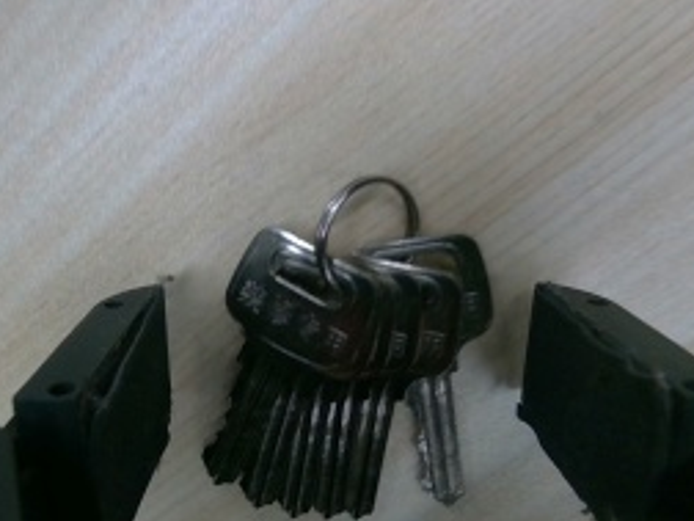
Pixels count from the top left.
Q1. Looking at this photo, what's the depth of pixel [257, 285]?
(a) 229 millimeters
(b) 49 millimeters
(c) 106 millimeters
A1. (c) 106 millimeters

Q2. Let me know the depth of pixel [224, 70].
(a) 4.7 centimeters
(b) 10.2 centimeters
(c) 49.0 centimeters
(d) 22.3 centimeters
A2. (b) 10.2 centimeters

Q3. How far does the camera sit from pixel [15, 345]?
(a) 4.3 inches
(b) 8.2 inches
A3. (a) 4.3 inches

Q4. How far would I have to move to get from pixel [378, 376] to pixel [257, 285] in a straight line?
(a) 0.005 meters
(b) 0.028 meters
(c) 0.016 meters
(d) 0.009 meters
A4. (b) 0.028 meters

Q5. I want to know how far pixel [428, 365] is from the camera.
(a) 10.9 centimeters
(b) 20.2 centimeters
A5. (a) 10.9 centimeters

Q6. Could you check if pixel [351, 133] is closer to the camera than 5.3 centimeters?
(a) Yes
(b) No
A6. (b) No

